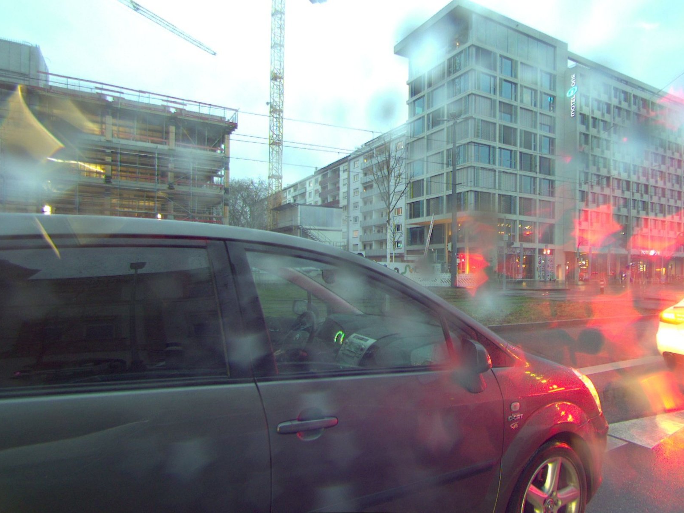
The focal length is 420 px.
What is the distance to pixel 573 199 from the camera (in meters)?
61.9

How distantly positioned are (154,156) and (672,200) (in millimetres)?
86613

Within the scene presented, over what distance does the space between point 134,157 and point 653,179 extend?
81691mm

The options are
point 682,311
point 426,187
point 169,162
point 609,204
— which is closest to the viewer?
point 682,311

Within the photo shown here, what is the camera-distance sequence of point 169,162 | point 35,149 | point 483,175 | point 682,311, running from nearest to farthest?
point 682,311 < point 35,149 < point 169,162 < point 483,175

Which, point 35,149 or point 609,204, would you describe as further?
point 609,204

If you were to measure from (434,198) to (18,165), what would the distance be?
4748cm

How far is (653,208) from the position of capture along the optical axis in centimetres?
7277

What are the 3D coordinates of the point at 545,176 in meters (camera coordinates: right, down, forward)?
(30.59, -11.58, 62.39)

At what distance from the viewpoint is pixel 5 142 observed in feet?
120

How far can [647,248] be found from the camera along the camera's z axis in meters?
71.4

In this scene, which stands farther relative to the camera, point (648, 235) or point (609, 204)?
point (648, 235)

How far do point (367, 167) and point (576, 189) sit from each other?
6119cm

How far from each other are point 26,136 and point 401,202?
53.9 meters

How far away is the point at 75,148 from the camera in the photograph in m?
37.2

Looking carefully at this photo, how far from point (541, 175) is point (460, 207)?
15.8 metres

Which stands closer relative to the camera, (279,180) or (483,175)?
(483,175)

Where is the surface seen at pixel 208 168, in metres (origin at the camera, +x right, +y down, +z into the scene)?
(-15.40, -9.79, 49.44)

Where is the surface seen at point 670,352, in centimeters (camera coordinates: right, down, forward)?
(427, 119, 531)

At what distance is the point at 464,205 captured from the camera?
55.3 m

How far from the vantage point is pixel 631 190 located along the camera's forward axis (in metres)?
69.1

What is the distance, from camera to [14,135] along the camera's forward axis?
121 ft

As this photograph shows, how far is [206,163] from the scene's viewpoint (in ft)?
156
